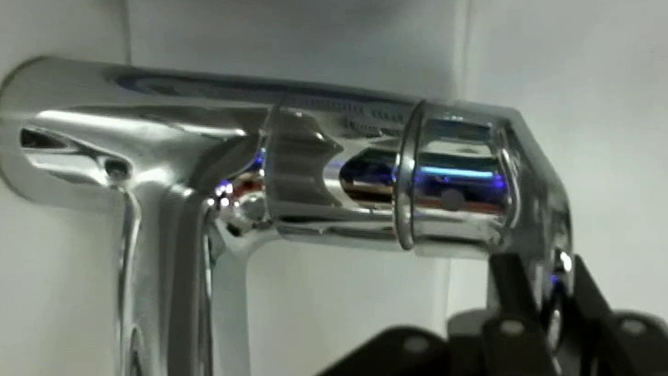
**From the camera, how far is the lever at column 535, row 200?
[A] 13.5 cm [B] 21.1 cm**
B

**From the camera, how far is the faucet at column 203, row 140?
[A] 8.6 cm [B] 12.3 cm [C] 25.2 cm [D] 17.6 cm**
C

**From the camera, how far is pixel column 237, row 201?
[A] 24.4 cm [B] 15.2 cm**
A

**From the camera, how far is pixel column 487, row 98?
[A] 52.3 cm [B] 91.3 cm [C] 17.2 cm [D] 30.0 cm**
D

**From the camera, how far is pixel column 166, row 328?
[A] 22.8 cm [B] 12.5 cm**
A

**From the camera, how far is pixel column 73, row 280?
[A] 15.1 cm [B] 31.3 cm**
B

